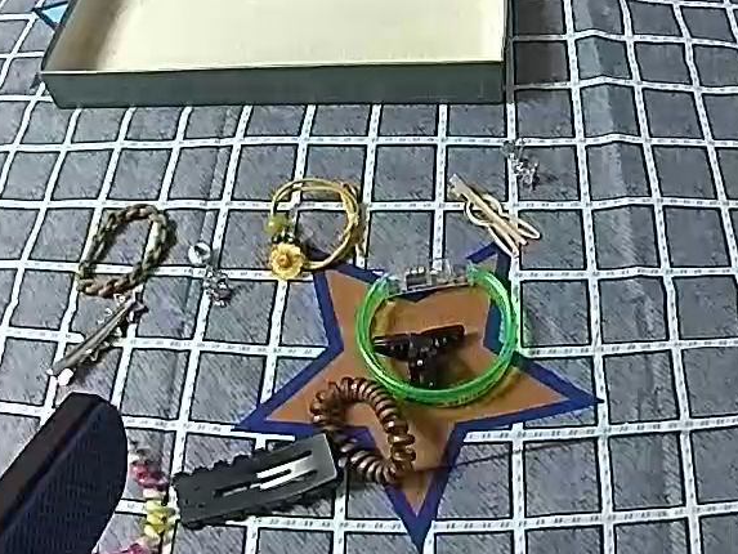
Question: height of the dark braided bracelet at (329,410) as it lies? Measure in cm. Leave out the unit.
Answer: 2.8

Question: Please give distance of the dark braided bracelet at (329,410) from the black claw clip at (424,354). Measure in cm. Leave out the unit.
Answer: 5.1

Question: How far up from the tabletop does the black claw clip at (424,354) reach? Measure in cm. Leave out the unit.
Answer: 1.5

